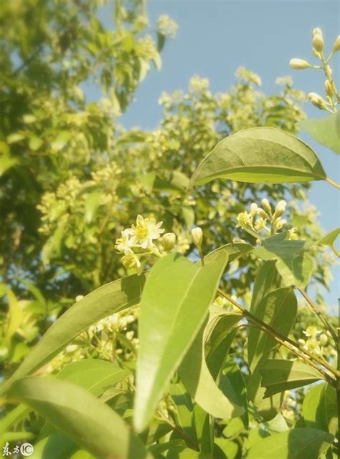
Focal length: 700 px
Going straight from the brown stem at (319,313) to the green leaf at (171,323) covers 97mm.
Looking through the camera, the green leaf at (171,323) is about 204mm away.
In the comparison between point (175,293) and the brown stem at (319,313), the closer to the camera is point (175,293).
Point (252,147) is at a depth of 265mm.
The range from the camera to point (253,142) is 264mm.
